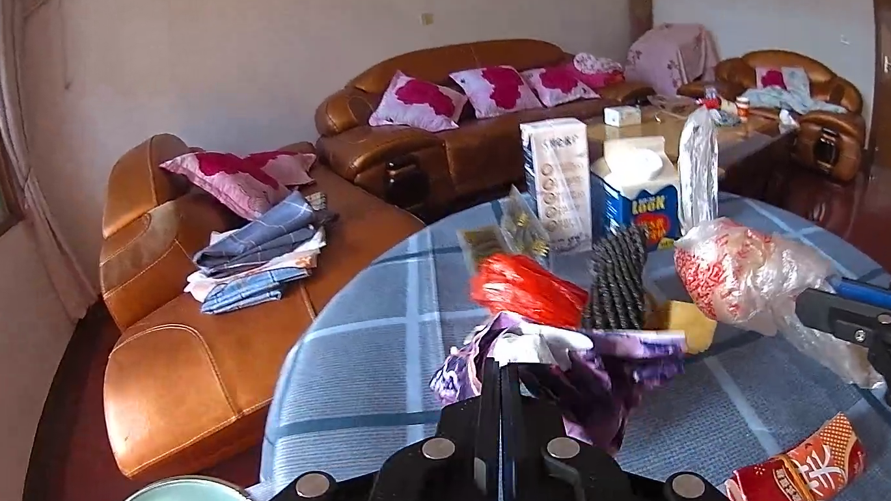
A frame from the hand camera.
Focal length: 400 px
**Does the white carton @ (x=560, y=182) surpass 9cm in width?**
nope

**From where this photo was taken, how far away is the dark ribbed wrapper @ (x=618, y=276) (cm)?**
24.8cm

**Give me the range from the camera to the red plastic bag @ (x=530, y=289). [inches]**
10.1in

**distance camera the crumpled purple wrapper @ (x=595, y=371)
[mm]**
118mm

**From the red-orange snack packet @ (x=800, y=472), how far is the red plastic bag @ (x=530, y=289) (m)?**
0.203m

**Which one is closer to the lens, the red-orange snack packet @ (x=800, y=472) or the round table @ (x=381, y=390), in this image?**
the red-orange snack packet

